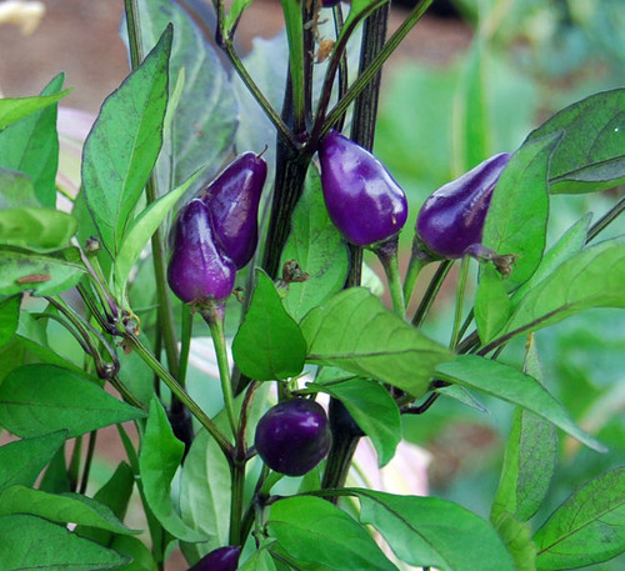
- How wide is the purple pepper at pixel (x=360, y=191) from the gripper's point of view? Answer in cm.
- 1.5 centimetres wide.
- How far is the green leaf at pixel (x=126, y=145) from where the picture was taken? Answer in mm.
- Maybe 280 millimetres.
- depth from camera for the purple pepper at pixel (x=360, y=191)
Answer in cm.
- Close to 28.1 centimetres.
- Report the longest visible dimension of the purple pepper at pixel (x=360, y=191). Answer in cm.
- It measures roughly 2.5 centimetres.
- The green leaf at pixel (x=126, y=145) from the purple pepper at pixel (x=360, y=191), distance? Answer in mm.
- Around 48 millimetres.
